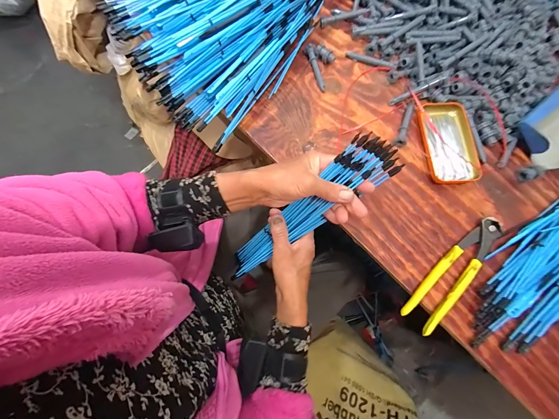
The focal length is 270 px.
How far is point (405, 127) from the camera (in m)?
0.46
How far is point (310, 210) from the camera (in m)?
0.38
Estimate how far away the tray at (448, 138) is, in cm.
45.3
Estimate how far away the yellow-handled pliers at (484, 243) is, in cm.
39.4
